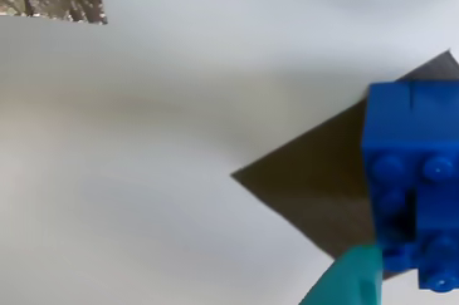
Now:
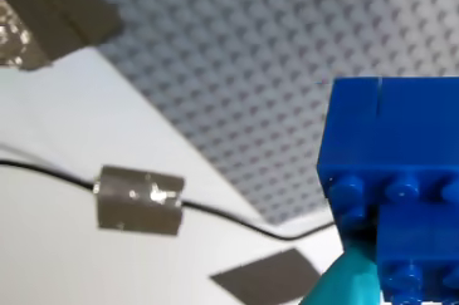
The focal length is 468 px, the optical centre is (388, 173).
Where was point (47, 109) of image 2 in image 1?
out of view
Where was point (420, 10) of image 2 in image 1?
out of view
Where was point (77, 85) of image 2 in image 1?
out of view
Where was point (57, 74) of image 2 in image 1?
out of view
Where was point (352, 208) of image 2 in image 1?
on the gripper
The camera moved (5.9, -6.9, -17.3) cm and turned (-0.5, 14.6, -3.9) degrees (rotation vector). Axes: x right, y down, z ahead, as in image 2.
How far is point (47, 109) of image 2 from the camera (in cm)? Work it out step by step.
Match in image 1: out of view, so can't triangulate
Depth by eye ≈ 18.8 cm
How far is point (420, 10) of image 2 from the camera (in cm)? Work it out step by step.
Match in image 1: out of view, so can't triangulate
Depth by eye ≈ 16.8 cm
